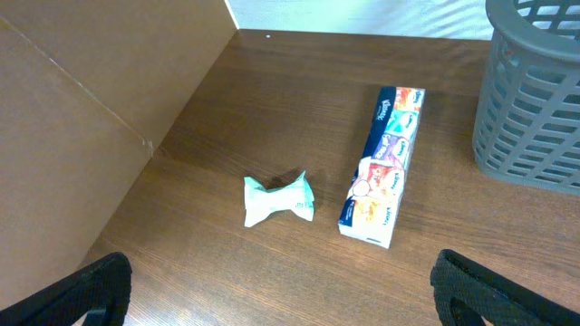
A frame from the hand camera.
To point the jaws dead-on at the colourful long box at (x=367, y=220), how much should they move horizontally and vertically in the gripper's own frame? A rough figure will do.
It's 11 cm to the right and 18 cm down in the gripper's frame.

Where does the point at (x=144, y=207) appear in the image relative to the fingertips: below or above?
In the image, the point at (x=144, y=207) is above the fingertips.

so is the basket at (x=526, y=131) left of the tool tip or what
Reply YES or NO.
NO.

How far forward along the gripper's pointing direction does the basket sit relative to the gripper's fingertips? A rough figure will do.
22 cm forward.

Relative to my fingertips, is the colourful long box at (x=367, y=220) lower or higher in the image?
The colourful long box at (x=367, y=220) is higher in the image.

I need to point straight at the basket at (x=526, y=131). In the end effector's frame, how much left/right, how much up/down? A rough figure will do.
To line the gripper up with the basket at (x=526, y=131) in its own frame, it should move 25 cm to the right and 3 cm down.

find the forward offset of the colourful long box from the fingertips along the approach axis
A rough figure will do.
26 cm.

